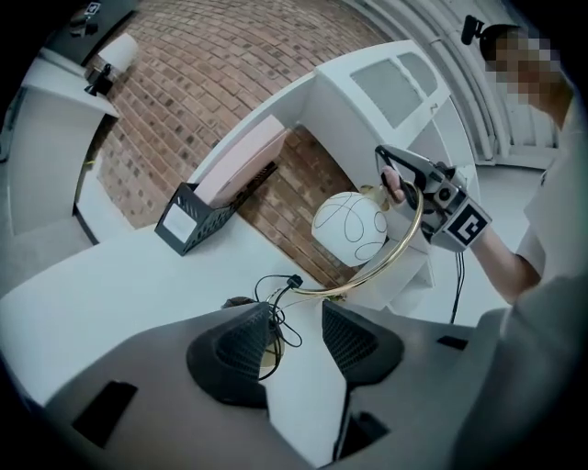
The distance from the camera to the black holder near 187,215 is 22.5cm.
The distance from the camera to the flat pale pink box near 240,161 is 22.3cm.
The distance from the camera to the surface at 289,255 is 67.1cm.
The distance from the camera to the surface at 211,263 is 31.5cm.
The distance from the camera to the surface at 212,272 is 29.5cm.
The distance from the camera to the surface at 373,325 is 5.1cm.
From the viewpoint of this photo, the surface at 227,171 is 22.4cm away.
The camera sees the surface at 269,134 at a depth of 21.8cm.
